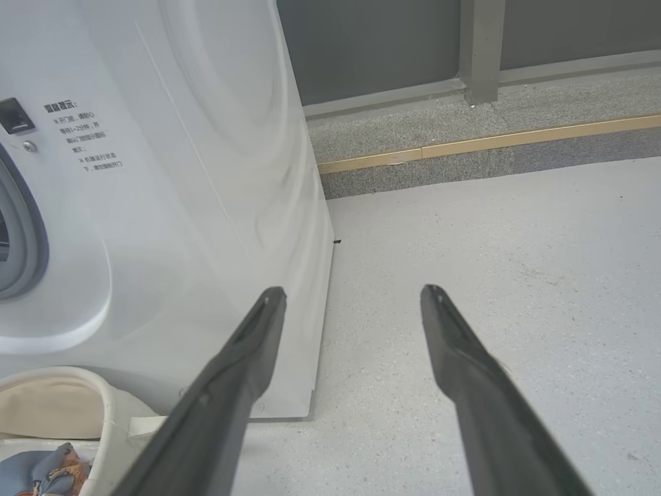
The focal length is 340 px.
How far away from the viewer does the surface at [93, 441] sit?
Its depth is about 0.471m.

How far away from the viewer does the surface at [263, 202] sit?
Its depth is about 0.407m.

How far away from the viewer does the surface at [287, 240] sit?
Its depth is about 0.480m.

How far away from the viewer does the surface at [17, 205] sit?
Its depth is about 0.294m.

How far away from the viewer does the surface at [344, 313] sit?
Its depth is about 0.663m.

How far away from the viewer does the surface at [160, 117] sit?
Its depth is about 0.244m.

